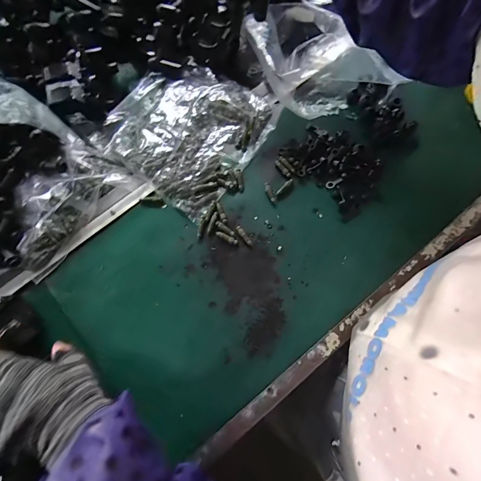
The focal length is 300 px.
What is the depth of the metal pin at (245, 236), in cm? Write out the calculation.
Edges: (236, 226), (251, 246)
Actual span ≈ 3.1 cm
Span in pixels = √((251 − 236)² + (246 − 226)²) = 25 px
Distance = focal length × actual span ÷ span in pixels = 300 × 3.1 ÷ 25 = 37.2 cm
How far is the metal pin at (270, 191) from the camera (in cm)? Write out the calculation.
Edges: (265, 183), (274, 203)
Actual span ≈ 2.9 cm
Span in pixels = √((274 − 265)² + (203 − 183)²) = 22 px
Distance = focal length × actual span ÷ span in pixels = 300 × 2.9 ÷ 22 = 39.5 cm
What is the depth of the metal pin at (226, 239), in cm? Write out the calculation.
Edges: (215, 232), (238, 244)
Actual span ≈ 3.1 cm
Span in pixels = √((238 − 215)² + (244 − 232)²) = 26 px
Distance = focal length × actual span ÷ span in pixels = 300 × 3.1 ÷ 26 = 35.8 cm
